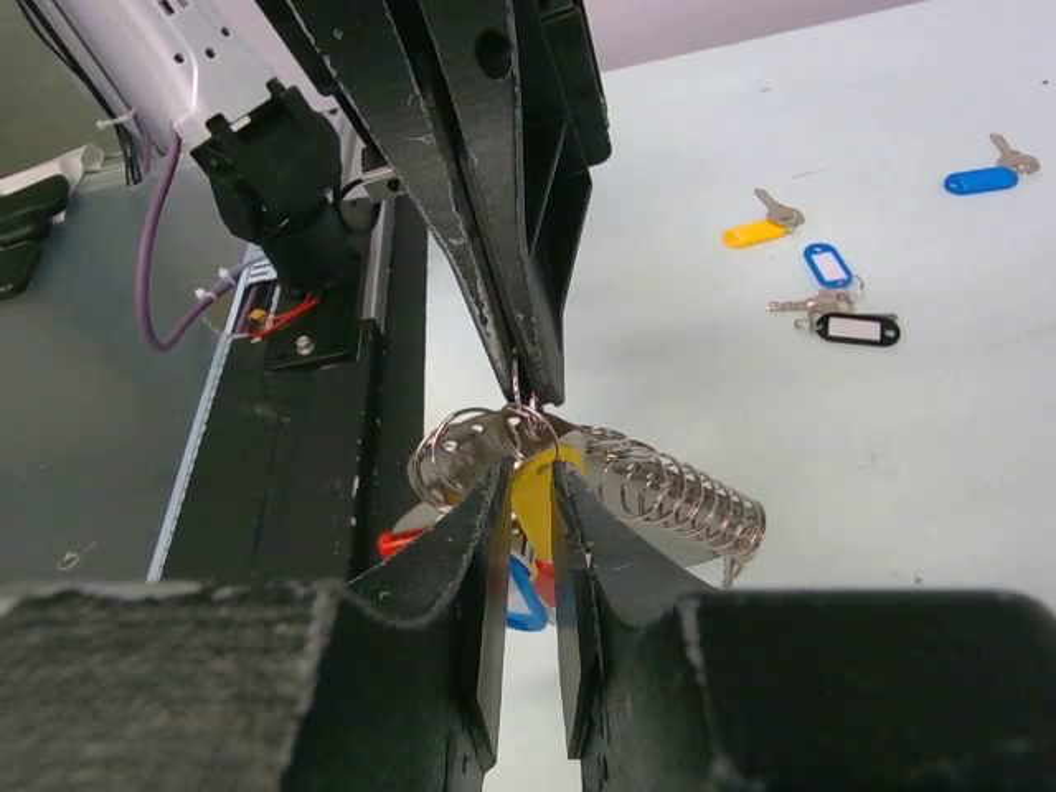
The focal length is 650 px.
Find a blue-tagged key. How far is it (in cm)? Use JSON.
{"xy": [984, 180], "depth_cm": 46.2}
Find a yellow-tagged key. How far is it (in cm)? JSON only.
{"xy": [756, 231], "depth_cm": 47.7}
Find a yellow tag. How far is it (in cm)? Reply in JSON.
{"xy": [533, 479], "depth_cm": 16.0}
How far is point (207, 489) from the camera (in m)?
0.418
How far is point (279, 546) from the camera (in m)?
0.380
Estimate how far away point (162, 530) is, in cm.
40.7
